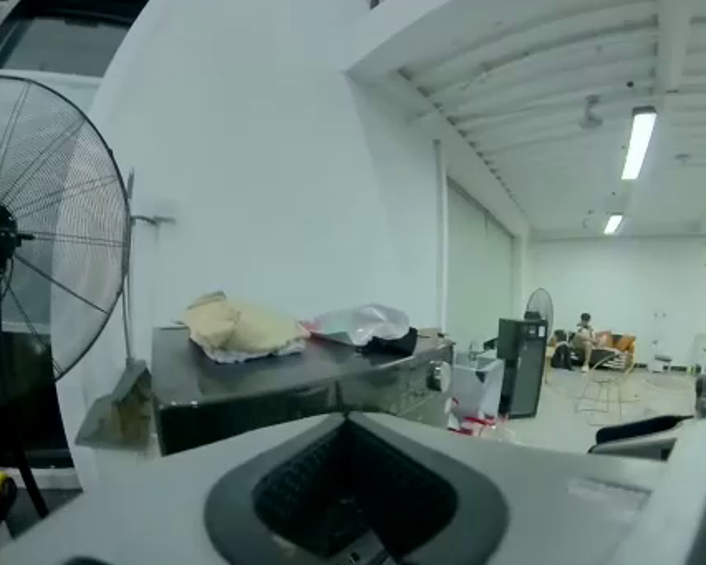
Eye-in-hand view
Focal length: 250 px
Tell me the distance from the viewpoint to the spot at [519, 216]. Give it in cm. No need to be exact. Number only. 409
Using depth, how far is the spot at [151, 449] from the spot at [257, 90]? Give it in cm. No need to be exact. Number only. 145
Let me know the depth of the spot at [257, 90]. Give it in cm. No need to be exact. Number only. 96
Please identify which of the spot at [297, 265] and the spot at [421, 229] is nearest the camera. spot at [297, 265]
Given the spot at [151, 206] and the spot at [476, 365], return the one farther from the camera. spot at [476, 365]
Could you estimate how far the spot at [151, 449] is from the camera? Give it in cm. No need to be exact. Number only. 47
